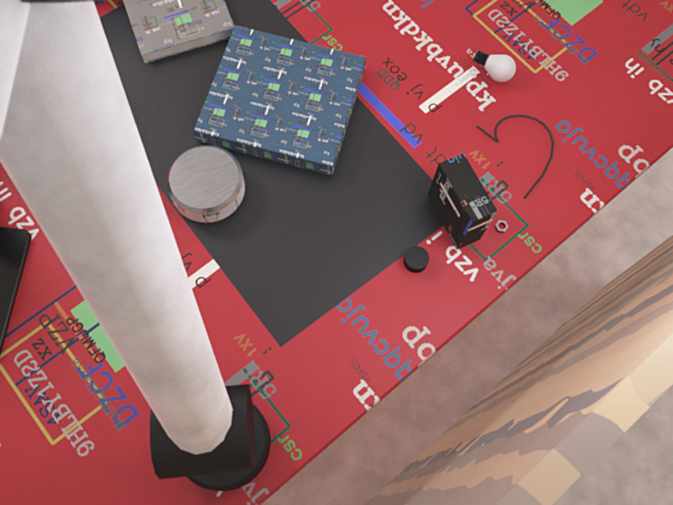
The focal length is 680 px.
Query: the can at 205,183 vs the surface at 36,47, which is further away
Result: The can at 205,183.
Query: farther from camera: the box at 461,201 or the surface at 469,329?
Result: The surface at 469,329.
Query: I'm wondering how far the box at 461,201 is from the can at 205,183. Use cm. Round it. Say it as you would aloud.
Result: Twenty-eight centimetres.
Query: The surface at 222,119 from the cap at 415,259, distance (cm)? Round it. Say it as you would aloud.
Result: Twenty-eight centimetres.
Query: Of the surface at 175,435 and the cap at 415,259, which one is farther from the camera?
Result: The cap at 415,259.
